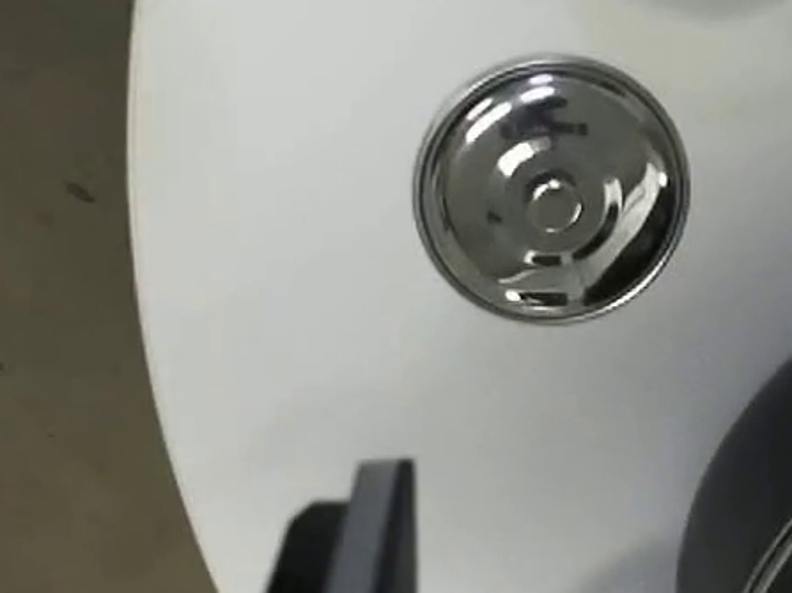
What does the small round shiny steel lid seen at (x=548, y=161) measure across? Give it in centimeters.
9.5
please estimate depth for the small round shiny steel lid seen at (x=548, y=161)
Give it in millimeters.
446
